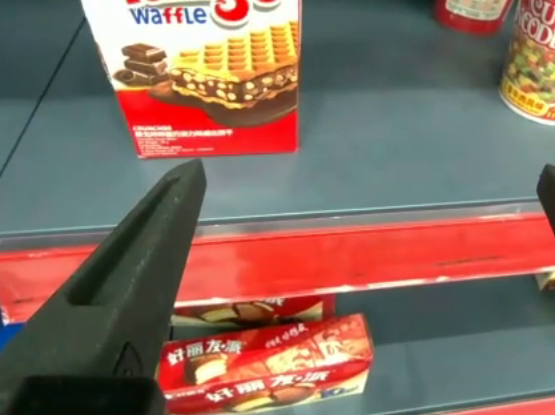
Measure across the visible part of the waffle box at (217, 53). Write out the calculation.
Actual size ~ 10.4 cm
Opposite edges: (100, 53), (300, 53)
Size in the image = 300 - 100 = 200 px
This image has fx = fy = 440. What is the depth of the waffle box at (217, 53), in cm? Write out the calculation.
Distance = focal length * actual size / size in the image = 440 * 10.4 / 200 = 22.9 cm
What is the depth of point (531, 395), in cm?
65.9
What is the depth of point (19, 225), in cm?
22.9
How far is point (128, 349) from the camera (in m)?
0.078
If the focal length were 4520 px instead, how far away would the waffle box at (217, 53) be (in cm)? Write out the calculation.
Distance = focal length * actual size / size in the image = 4520 * 10.4 / 200 = 235.0 cm
